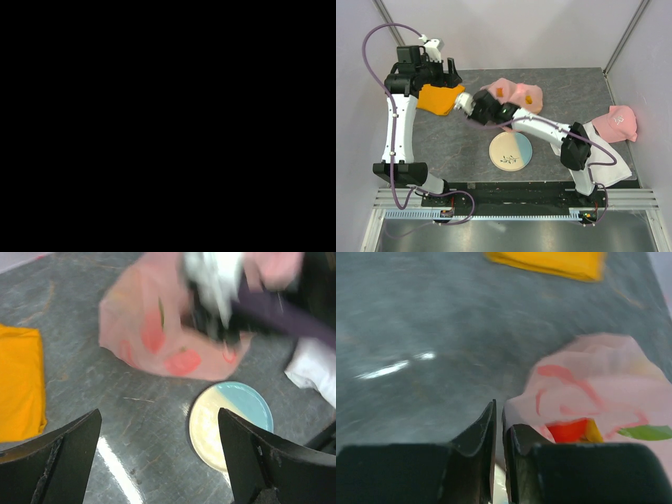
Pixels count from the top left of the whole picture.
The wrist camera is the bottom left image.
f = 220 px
Projected onto the approach axis, the distance from the fingertips to the folded orange cloth at [8, 386] comes to 7.7 in.
The horizontal offset in the image from the tool tip to the folded orange cloth at [8, 386] is 12.0 in to the left.
